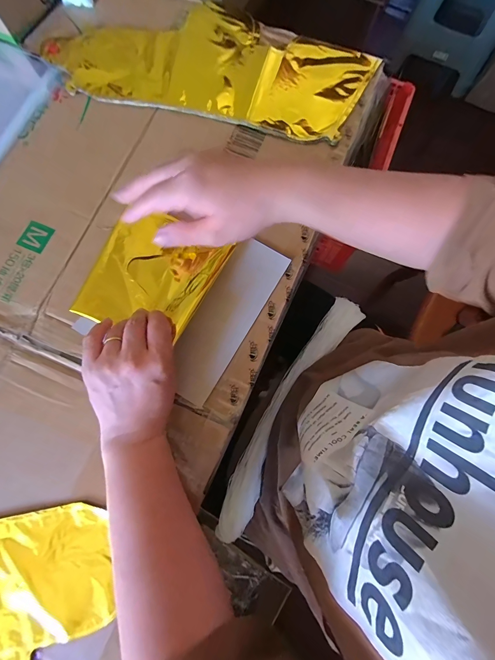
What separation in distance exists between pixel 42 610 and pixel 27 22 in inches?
27.22

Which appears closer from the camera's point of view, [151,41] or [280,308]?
[280,308]

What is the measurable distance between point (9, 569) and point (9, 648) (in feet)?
0.205

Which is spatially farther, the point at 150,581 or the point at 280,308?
the point at 280,308

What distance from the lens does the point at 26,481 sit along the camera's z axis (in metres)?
0.285

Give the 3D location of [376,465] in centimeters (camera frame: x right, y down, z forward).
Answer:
(9.4, 9.8, 21.6)

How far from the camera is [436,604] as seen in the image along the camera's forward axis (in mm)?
144

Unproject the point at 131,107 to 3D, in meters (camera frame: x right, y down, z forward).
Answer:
(-0.147, -0.282, 0.377)

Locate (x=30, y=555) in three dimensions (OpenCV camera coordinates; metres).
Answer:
(-0.208, 0.217, 0.285)

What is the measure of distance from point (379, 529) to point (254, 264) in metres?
0.254

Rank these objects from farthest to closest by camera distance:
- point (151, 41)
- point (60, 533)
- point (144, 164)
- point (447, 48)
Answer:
point (447, 48) → point (151, 41) → point (144, 164) → point (60, 533)

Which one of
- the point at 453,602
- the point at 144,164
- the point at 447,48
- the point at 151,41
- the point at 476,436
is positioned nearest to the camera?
the point at 453,602

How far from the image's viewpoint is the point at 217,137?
1.226 feet

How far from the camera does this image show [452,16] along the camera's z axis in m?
1.201

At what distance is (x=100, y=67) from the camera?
388 millimetres

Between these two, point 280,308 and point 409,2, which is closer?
point 280,308

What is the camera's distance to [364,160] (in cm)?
75.0

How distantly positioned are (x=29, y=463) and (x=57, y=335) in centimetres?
12.9

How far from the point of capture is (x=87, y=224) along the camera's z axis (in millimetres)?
346

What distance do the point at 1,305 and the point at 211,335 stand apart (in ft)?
0.773

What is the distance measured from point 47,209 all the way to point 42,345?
0.162 meters

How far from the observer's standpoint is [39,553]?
0.287 metres

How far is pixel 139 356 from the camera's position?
251 millimetres
